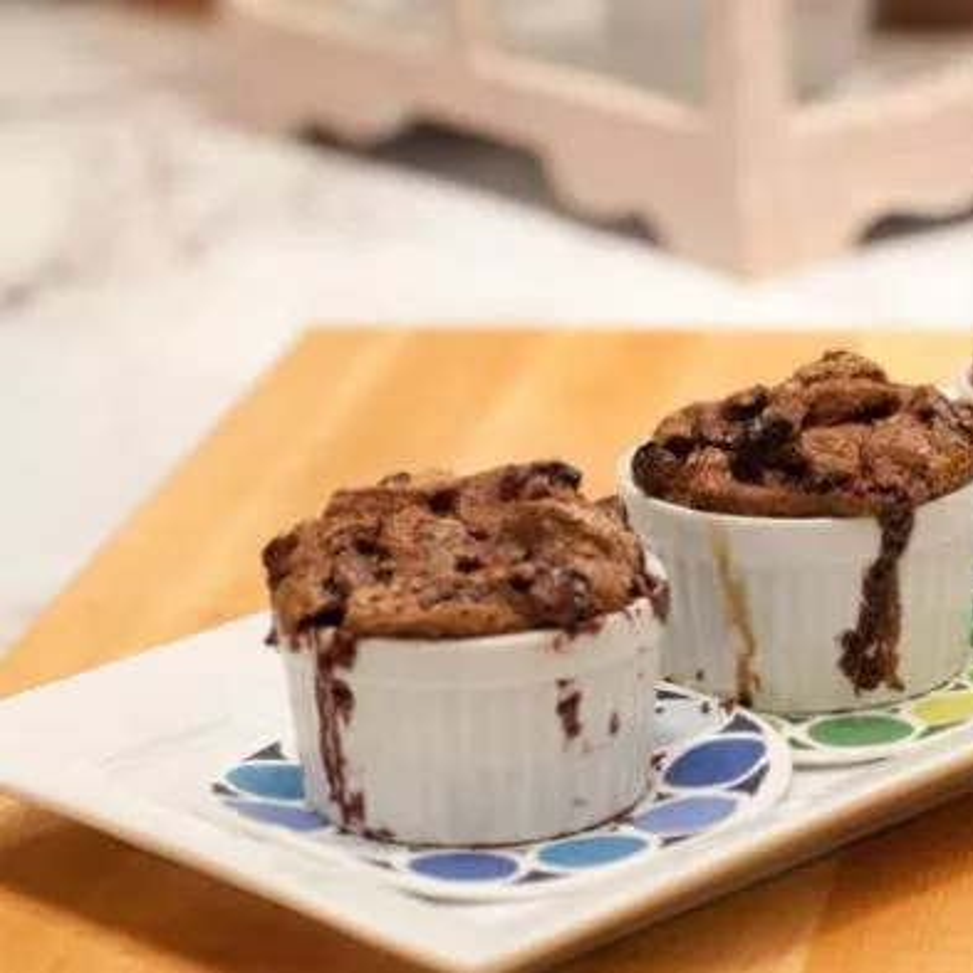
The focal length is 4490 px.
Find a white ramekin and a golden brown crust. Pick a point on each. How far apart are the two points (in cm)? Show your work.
White ramekin: pixel (488, 734), depth ≈ 98.2 cm
Golden brown crust: pixel (456, 555), depth ≈ 99.5 cm
Difference in the image plane ≈ 4.0 cm
Depth difference = 99.5 − 98.2 = 1.3 cm
Straight-line distance = √(difference in the image plane² + depth difference²) = √(4.0² + 1.3²) = 4.2 cm
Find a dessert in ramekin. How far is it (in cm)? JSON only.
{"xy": [471, 654], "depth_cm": 97.4}
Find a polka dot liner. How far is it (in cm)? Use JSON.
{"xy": [672, 813], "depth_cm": 99.5}
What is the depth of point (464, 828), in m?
0.985
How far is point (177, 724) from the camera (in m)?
1.042
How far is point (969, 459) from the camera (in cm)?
107.2
